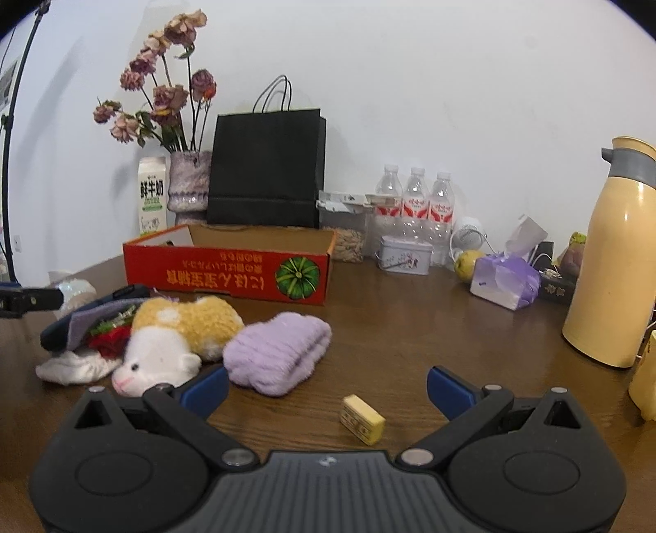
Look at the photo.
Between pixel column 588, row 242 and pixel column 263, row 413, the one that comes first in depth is pixel column 263, row 413.
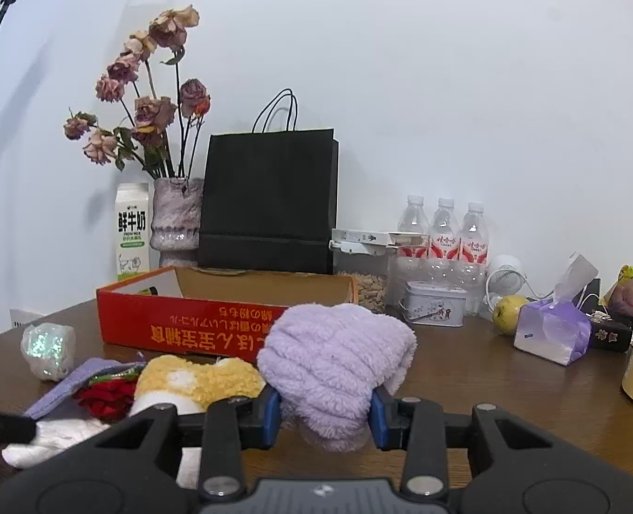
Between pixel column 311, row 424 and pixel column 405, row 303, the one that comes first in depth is pixel column 311, row 424.
